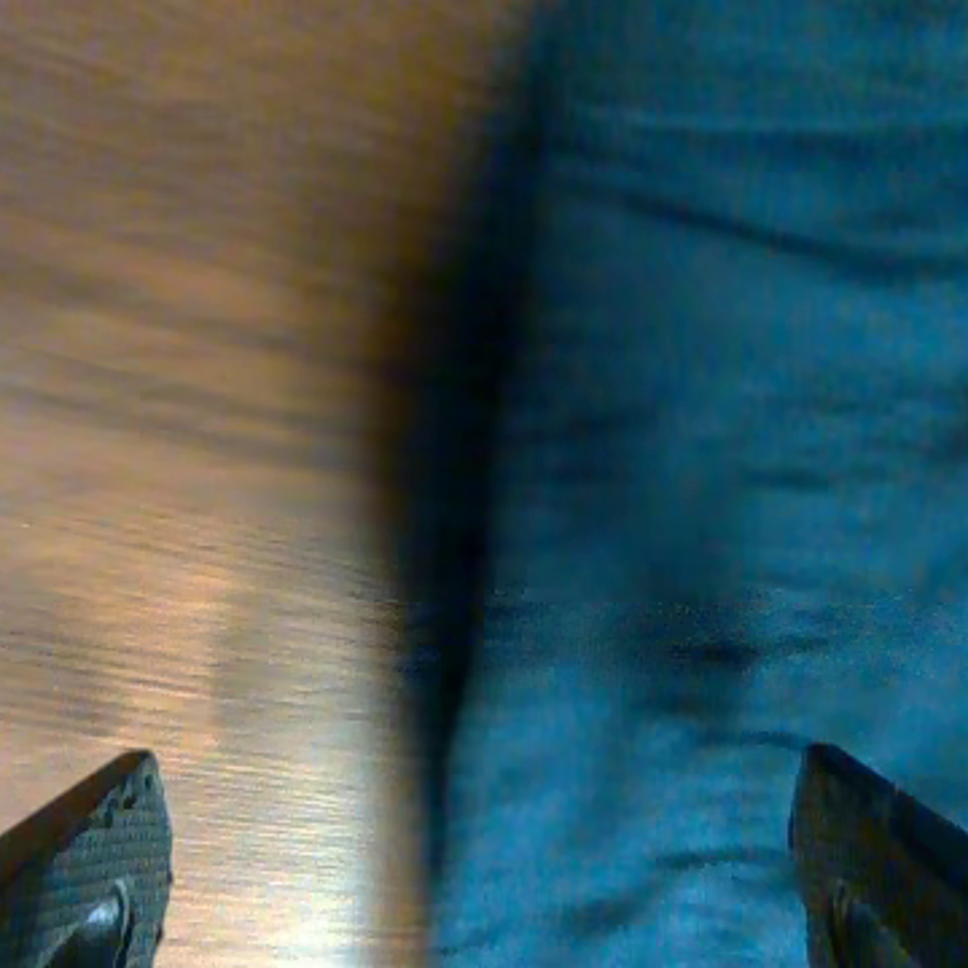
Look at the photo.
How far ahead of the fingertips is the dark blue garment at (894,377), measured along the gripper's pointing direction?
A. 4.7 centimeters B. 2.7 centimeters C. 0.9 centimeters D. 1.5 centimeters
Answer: A
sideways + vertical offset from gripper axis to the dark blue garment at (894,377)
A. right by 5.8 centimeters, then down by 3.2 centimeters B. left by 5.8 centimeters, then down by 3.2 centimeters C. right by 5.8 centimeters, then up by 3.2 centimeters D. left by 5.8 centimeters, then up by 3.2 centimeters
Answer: C
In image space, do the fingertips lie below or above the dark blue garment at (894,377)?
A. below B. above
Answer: A
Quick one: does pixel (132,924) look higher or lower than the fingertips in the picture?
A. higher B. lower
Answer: B
